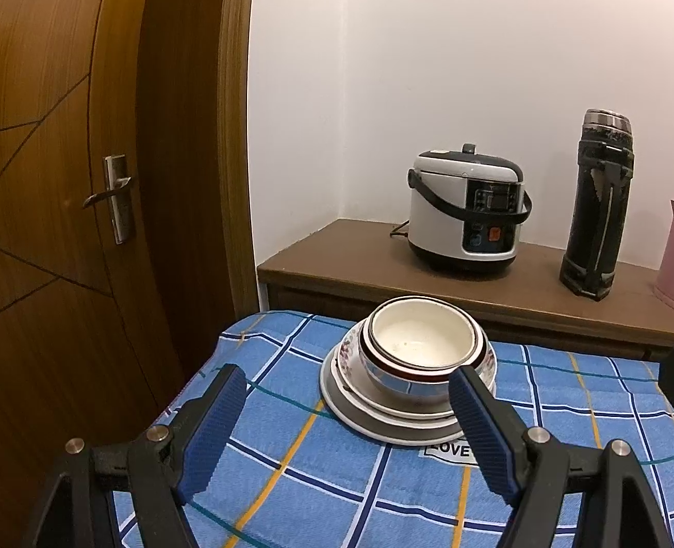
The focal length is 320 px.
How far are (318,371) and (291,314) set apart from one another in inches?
5.49

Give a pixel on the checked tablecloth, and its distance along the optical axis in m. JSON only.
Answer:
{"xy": [290, 496], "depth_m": 0.210}

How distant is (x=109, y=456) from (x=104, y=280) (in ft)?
1.69

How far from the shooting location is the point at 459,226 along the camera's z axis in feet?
1.54

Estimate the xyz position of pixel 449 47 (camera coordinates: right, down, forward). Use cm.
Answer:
(28.0, -57.6, 61.7)

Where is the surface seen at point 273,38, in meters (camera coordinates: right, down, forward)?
(-0.114, -0.416, 0.441)

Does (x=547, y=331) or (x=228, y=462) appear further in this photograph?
(x=547, y=331)

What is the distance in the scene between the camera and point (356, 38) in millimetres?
686

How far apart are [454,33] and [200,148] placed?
2.234ft

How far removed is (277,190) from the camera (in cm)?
56.8

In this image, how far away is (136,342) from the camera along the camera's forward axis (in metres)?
0.52

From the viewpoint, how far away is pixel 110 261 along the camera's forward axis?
454 millimetres

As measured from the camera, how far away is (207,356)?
58.0cm

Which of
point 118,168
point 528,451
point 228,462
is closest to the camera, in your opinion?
point 528,451

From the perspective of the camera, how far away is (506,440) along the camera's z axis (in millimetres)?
66

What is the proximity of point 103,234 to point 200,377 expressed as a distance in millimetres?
309

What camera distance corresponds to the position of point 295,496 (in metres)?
0.21

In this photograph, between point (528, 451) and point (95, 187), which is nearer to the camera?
point (528, 451)
